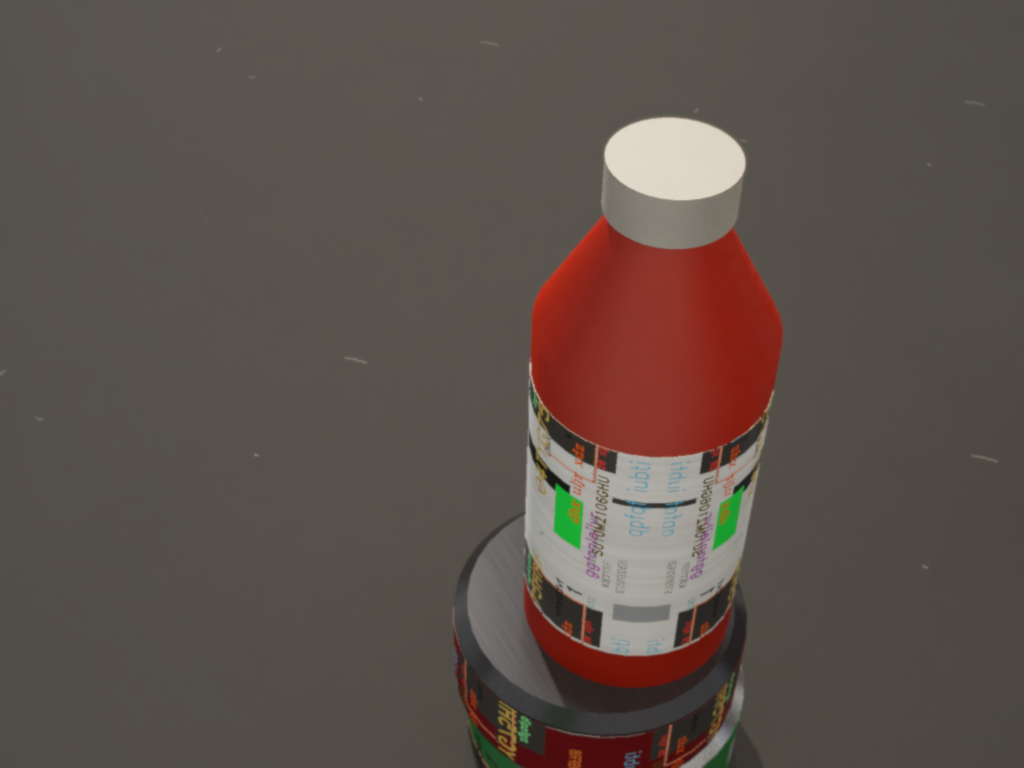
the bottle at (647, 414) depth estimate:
0.33 m
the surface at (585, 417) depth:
0.33 m
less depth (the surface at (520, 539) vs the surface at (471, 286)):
the surface at (520, 539)
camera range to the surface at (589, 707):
0.40 m
